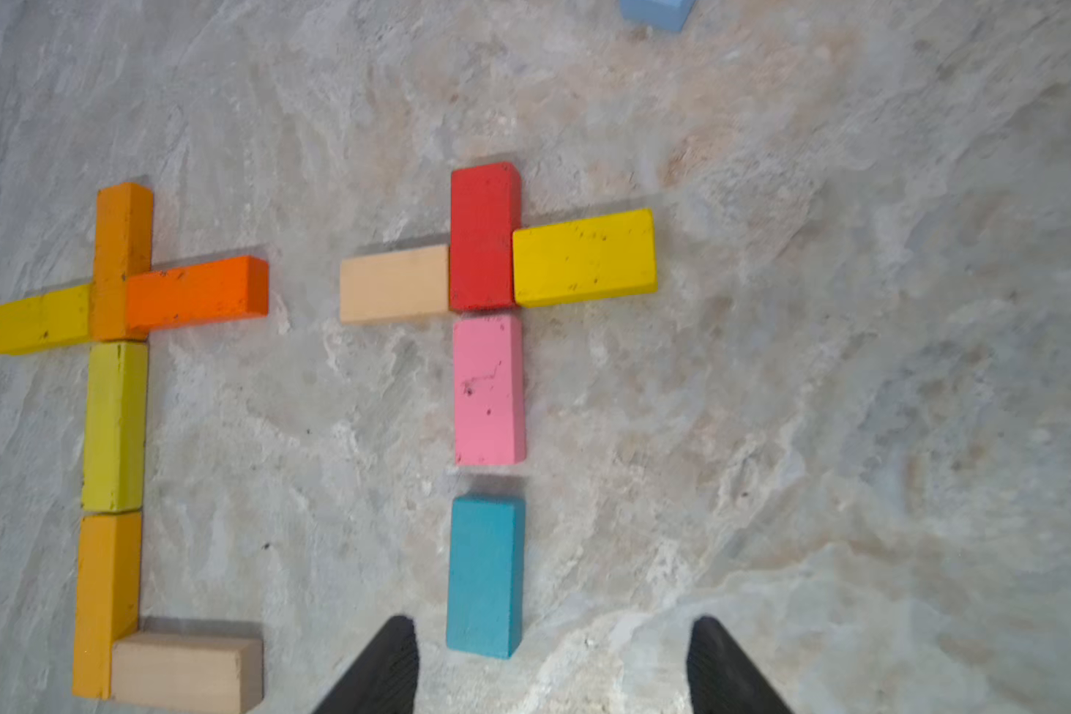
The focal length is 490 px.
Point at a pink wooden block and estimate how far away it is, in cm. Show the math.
Location: (487, 362)
Edges: (455, 391), (522, 388)
Size in the image = sqrt((522 - 455)**2 + (391 - 388)**2) = 67 px
Physical size ~ 3.1 cm
Distance = focal length * physical size / size in the image = 490 * 3.1 / 67 = 22.7 cm
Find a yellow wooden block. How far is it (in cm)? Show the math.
Location: (590, 258)
Edges: (513, 268), (653, 250)
Size in the image = sqrt((653 - 513)**2 + (268 - 250)**2) = 141 px
Physical size ~ 6.1 cm
Distance = focal length * physical size / size in the image = 490 * 6.1 / 141 = 21.2 cm
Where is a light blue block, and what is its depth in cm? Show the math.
Location: (487, 521)
Edges: (449, 575), (522, 578)
Size in the image = sqrt((522 - 449)**2 + (578 - 575)**2) = 73 px
Physical size ~ 3.2 cm
Distance = focal length * physical size / size in the image = 490 * 3.2 / 73 = 21.5 cm
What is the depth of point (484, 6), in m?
0.251
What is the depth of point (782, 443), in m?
0.195
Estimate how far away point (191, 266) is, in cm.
27.0
